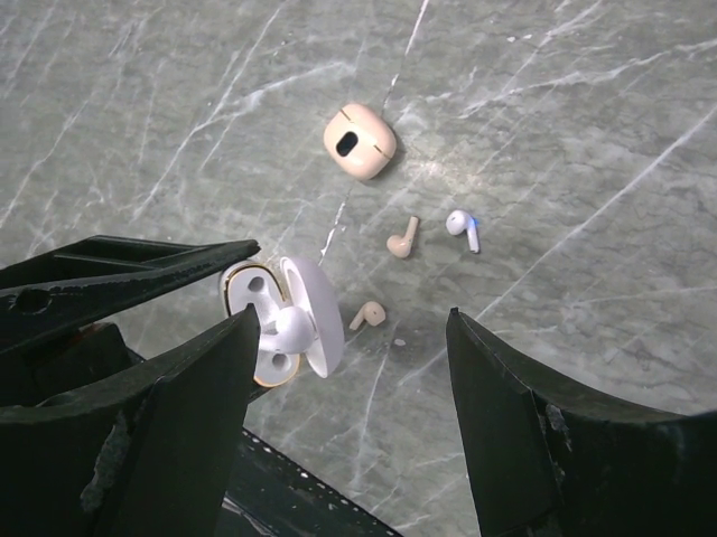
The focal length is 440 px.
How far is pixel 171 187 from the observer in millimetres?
402

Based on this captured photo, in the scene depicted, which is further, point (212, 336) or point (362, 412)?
point (362, 412)

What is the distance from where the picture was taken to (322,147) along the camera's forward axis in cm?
34.9

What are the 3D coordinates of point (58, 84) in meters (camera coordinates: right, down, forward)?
(-0.319, -0.188, 0.451)

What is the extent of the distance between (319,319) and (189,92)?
31.5 centimetres

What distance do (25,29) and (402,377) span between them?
534mm

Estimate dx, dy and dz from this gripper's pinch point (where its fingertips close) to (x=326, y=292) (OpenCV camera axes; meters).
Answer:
(-0.011, -0.008, 0.032)

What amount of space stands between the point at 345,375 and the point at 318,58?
252 millimetres

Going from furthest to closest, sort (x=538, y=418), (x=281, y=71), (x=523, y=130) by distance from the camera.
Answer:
(x=281, y=71) > (x=523, y=130) > (x=538, y=418)

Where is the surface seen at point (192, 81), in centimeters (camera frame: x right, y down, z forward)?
(-15.7, -16.6, 39.2)

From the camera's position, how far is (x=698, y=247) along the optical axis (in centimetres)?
26.4

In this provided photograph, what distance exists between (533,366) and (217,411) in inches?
3.00

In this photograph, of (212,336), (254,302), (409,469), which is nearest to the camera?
(212,336)

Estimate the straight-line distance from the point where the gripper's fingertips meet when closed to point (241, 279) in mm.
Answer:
50

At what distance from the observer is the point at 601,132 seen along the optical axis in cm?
28.1

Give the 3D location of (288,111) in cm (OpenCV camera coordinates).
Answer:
(-6.4, -12.7, 35.9)

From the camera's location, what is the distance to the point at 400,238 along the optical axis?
318 millimetres

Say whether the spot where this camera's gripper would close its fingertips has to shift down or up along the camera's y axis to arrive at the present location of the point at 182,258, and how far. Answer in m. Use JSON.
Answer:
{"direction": "up", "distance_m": 0.021}

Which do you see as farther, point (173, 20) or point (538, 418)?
point (173, 20)

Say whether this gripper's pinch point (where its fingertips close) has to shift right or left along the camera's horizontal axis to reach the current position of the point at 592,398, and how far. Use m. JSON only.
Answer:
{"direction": "right", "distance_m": 0.045}

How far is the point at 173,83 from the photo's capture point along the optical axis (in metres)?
0.400

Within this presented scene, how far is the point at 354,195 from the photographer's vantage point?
0.340m

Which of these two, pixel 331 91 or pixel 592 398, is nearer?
pixel 592 398

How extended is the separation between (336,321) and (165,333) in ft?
0.941

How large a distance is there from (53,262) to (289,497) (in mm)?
276

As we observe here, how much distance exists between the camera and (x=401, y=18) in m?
0.325

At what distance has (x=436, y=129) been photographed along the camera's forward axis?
31.8 centimetres
